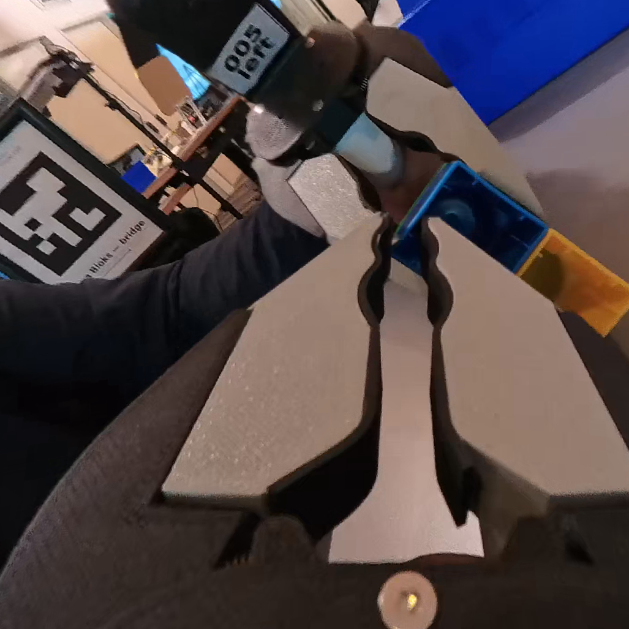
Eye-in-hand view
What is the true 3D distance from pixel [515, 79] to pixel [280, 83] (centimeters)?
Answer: About 18.7 centimeters, straight-line.
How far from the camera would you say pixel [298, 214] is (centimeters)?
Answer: About 21.9 centimeters from the camera.
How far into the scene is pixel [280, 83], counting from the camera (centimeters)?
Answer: 24.3 centimeters or so.
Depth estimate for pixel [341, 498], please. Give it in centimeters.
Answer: Around 7.6 centimeters.
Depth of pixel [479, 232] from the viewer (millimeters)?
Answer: The camera is 147 millimeters from pixel [479, 232].
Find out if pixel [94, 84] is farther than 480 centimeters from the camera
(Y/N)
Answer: N
